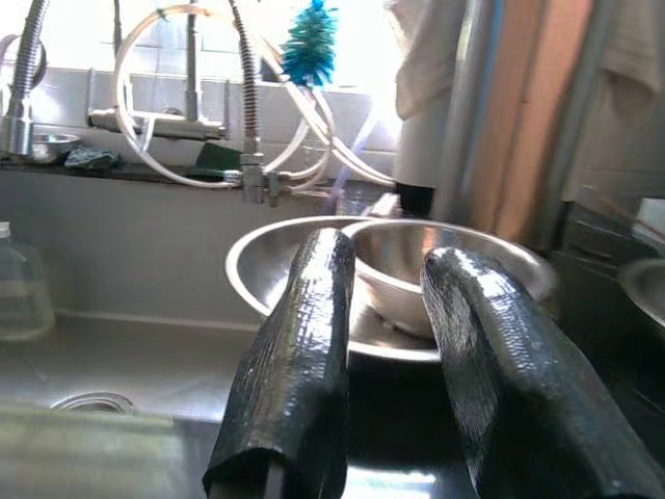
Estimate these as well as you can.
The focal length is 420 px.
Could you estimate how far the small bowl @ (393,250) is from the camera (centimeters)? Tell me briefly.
The small bowl @ (393,250) sits about 28.8 centimetres away.
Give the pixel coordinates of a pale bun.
I can't tell, because I don't see any pale bun.
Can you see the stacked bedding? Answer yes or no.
No.
